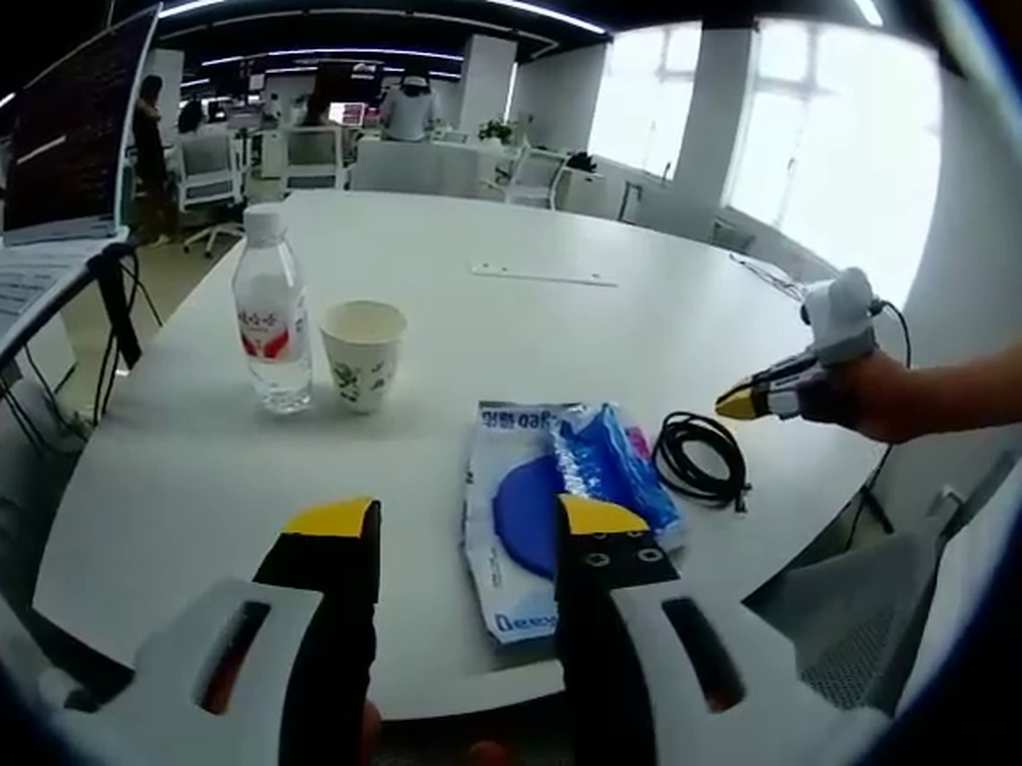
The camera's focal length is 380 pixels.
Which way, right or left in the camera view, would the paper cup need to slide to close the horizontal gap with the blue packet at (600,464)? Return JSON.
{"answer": "right"}
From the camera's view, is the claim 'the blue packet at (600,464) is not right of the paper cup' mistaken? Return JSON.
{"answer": "yes"}
